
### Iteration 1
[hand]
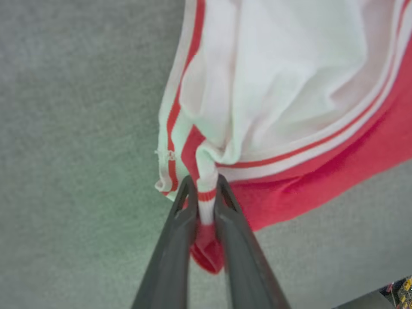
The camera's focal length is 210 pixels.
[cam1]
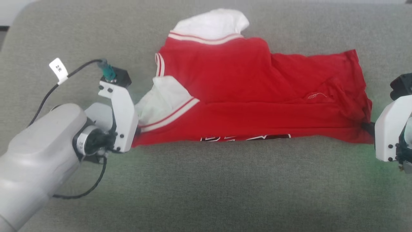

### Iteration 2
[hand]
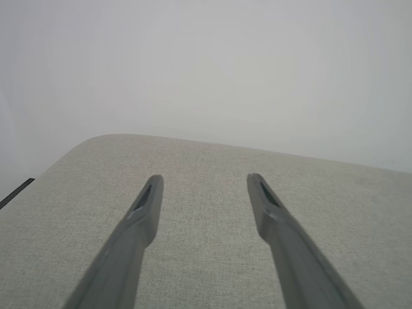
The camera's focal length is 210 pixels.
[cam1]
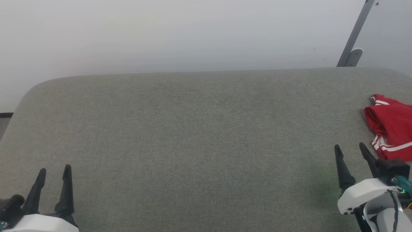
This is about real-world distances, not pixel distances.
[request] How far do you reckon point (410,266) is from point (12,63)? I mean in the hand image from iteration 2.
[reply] It's about 0.900 m.
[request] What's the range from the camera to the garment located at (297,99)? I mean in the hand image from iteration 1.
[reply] 0.097 m.
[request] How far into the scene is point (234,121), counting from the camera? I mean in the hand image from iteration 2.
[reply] Estimated at 0.617 m.
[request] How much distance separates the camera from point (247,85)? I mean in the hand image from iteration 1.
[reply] The camera is 0.091 m from point (247,85).
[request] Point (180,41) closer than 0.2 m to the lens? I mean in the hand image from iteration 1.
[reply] yes
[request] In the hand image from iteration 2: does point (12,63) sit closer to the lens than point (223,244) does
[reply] no
